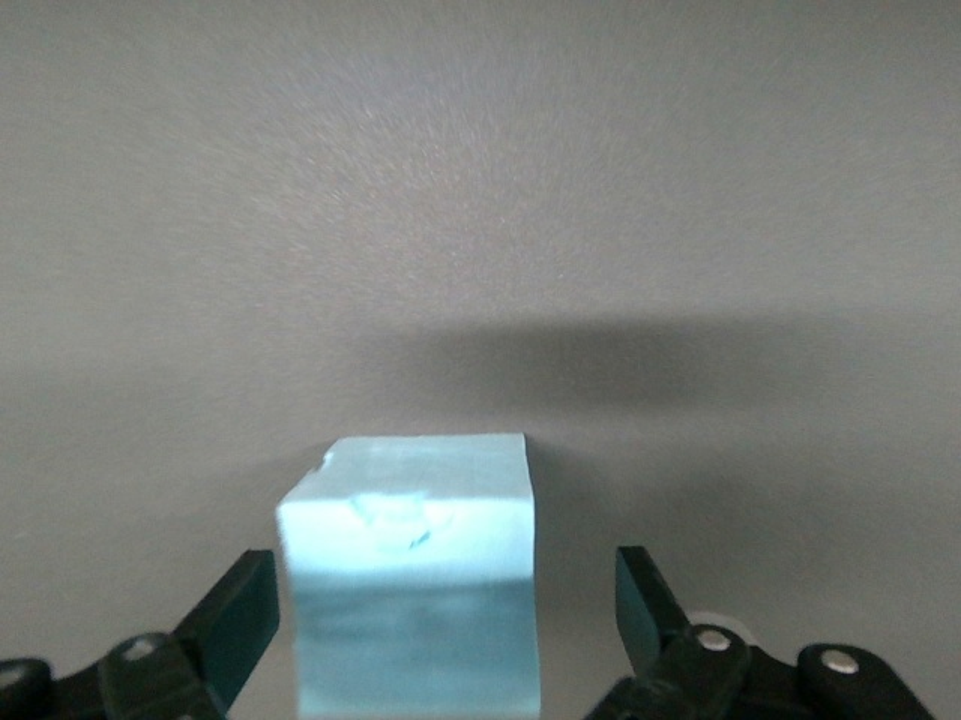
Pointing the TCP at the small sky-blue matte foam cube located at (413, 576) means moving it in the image up.
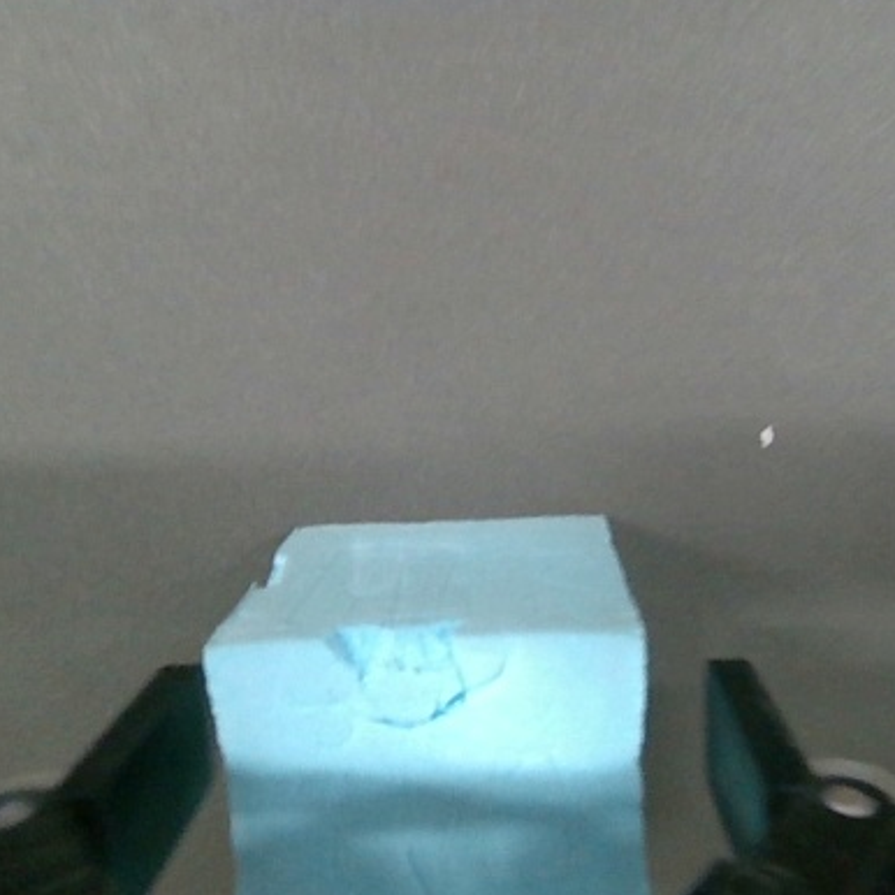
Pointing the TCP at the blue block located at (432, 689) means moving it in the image up.
